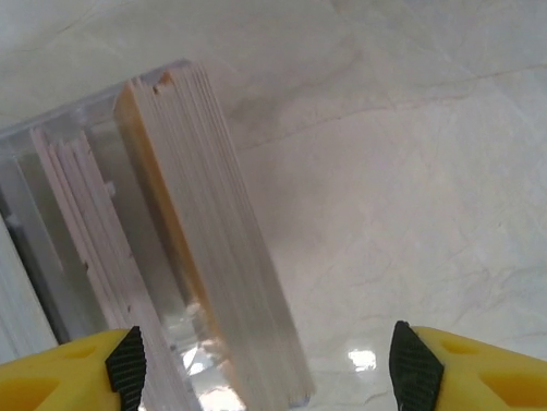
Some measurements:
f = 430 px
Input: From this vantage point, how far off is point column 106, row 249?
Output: Roughly 108 mm.
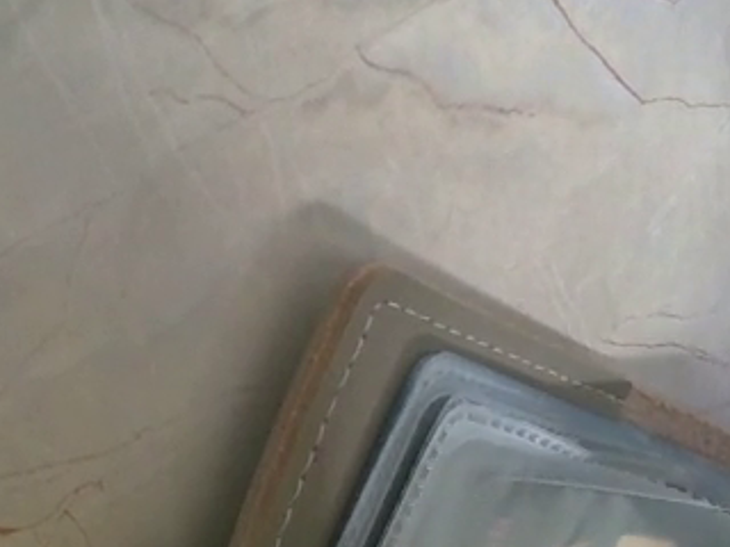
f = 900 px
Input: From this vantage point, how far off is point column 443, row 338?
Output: Roughly 97 mm.
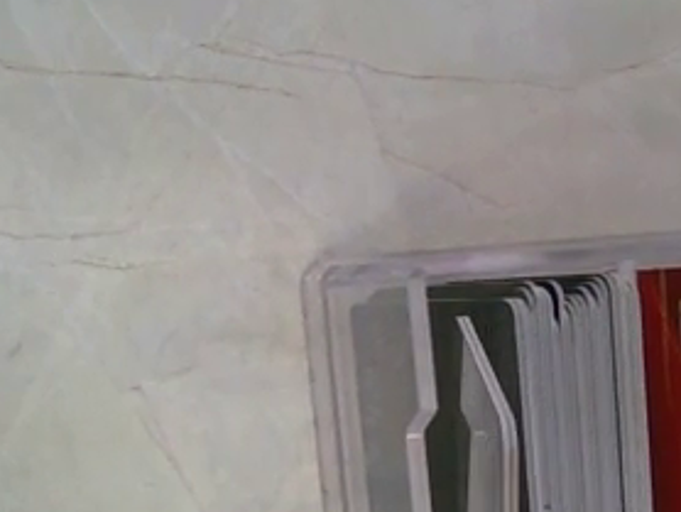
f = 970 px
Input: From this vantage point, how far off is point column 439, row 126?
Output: Roughly 198 mm.
